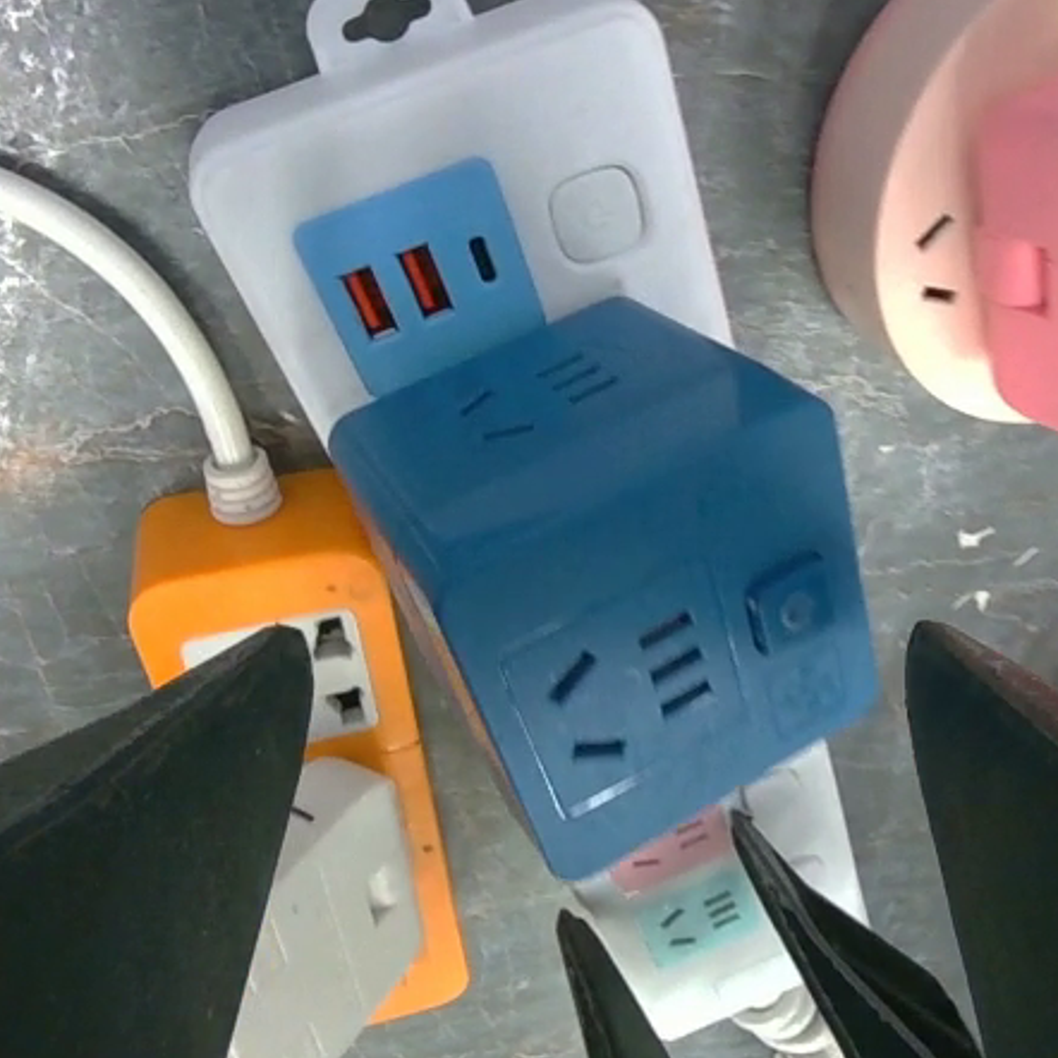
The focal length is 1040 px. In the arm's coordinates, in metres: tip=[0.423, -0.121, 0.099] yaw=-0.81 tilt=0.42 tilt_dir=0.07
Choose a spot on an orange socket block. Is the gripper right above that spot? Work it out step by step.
Orange socket block: pixel (286, 570)
Spot straight below the gripper: (604, 650)
Gap right in the picture ≈ -0.046 m
Gap up in the picture ≈ -0.017 m (measured parallel to the ground, though from here the point appears above the landing spot)
Picture right, in the arm's axes = (cos(yaw), sin(yaw)) = (cos(-0.81), sin(-0.81)) = (0.689, -0.724)
Picture up, in the arm's axes = (-sin(yaw), cos(yaw)) = (0.724, 0.689)
Move = gap right · picture right + gap up · picture up = -0.046 · (0.689, -0.724) + (-0.017) · (0.724, 0.689) = (-0.044, 0.022) m
Goal = tip + move = (0.423, -0.121) + (-0.044, 0.022) = (0.379, -0.099) m
Distance to move = √((-0.044)² + 0.022²) = 0.049 m
Lined up (within 0.02 m)? 0.049 ≥ 0.02, so no
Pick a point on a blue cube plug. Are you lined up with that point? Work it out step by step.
Blue cube plug: pixel (597, 482)
Spot straight below the gripper: (604, 650)
Gap right in the picture ≈ -0.001 m
Gap up in the picture ≈ 0.030 m
Picture right, in the arm's axes = (cos(yaw), sin(yaw)) = (cos(-0.81), sin(-0.81)) = (0.689, -0.724)
Picture up, in the arm's axes = (-sin(yaw), cos(yaw)) = (0.724, 0.689)
Move = gap right · picture right + gap up · picture up = -0.001 · (0.689, -0.724) + 0.030 · (0.724, 0.689) = (0.021, 0.021) m
Goal = tip + move = (0.423, -0.121) + (0.021, 0.021) = (0.444, -0.100) m
Distance to move = √(0.021² + 0.021²) = 0.030 m
Lined up (within 0.02 m)? 0.030 ≥ 0.02, so no
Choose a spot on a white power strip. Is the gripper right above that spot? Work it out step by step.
White power strip: pixel (527, 87)
Spot straight below the gripper: (604, 650)
Gap right in the picture ≈ 0.004 m
Gap up in the picture ≈ 0.067 m
Picture right, in the arm's axes = (cos(yaw), sin(yaw)) = (cos(-0.81), sin(-0.81)) = (0.689, -0.724)
Picture up, in the arm's axes = (-sin(yaw), cos(yaw)) = (0.724, 0.689)
Move = gap right · picture right + gap up · picture up = 0.004 · (0.689, -0.724) + 0.067 · (0.724, 0.689) = (0.051, 0.043) m
Goal = tip + move = (0.423, -0.121) + (0.051, 0.043) = (0.474, -0.078) m
Distance to move = √(0.051² + 0.043²) = 0.067 m
Lined up (within 0.02 m)? 0.067 ≥ 0.02, so no
